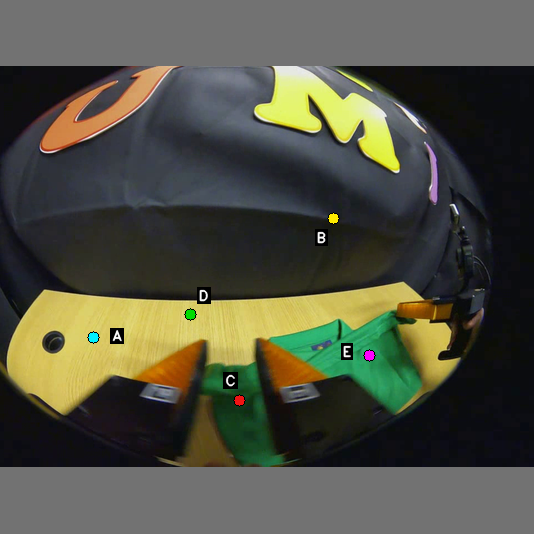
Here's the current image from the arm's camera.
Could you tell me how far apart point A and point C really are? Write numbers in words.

twenty-two centimetres

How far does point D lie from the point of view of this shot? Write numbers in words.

twenty-four centimetres

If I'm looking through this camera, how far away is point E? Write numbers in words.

twenty-two centimetres

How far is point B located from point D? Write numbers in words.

twenty-nine centimetres

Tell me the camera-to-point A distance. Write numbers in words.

fourteen centimetres

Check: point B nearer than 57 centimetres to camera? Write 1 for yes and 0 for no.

1

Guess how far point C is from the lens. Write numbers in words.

fourteen centimetres

